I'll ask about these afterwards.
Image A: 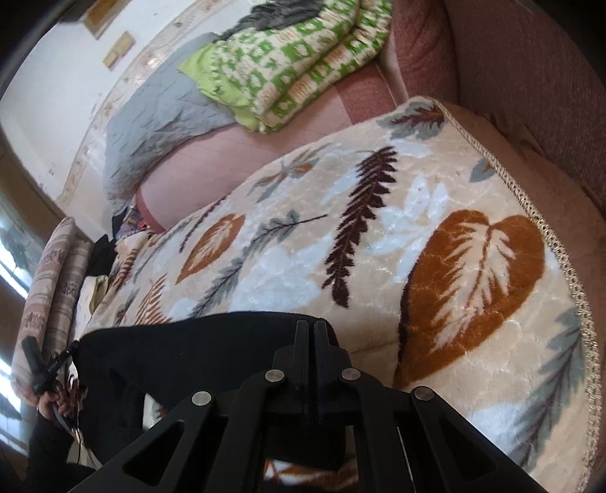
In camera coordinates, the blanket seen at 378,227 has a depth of 0.218 m.
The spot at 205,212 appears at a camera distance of 0.494 m.
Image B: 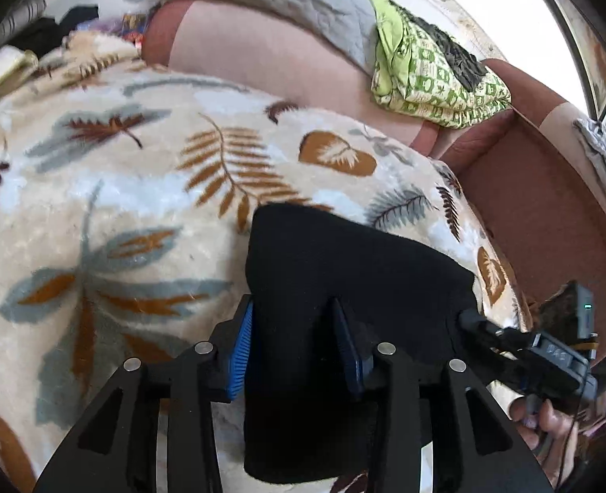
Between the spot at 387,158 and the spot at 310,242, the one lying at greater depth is the spot at 387,158.
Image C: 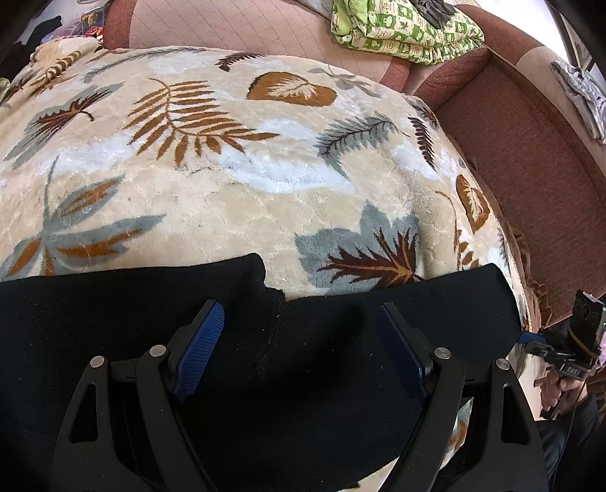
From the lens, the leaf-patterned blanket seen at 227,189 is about 0.162 m away.
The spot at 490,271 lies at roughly 0.233 m from the camera.
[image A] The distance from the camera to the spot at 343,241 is 0.230 m.
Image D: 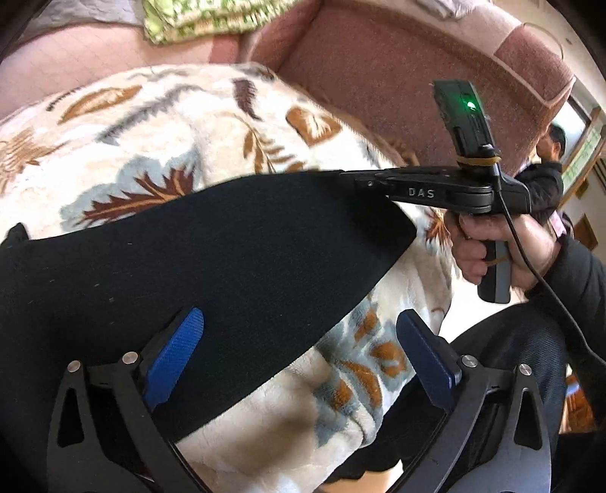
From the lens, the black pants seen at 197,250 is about 0.128 m away.
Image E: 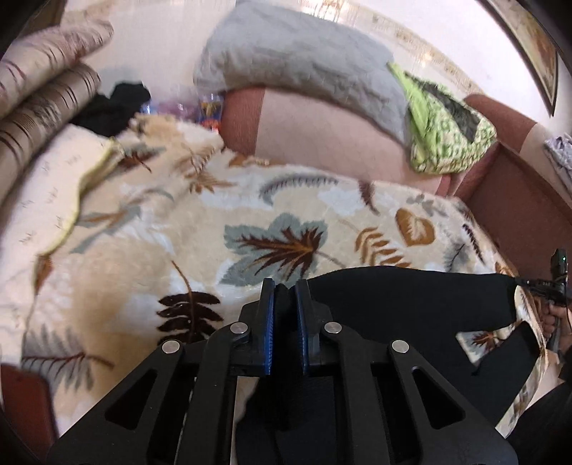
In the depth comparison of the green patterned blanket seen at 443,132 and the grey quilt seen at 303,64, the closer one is the grey quilt.
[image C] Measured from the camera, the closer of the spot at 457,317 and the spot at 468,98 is the spot at 457,317.
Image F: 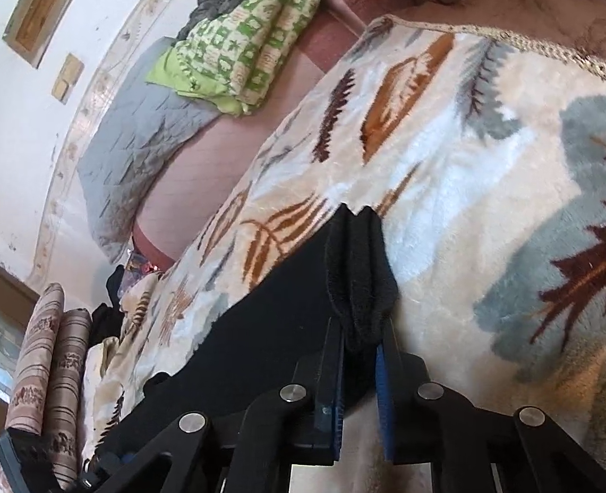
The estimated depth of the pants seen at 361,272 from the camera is 0.150 m.
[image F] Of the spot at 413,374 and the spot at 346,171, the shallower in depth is the spot at 413,374.
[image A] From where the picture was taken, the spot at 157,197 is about 0.570 m away.
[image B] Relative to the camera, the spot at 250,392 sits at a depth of 0.104 m.
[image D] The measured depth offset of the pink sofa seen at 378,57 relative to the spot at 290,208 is 0.236 m.
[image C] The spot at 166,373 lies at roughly 0.062 m from the camera.
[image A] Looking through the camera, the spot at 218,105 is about 0.386 m away.
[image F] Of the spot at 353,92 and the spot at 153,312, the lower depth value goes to the spot at 353,92.
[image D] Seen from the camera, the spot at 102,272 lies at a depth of 0.093 m.
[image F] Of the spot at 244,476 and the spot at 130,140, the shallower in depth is the spot at 244,476.
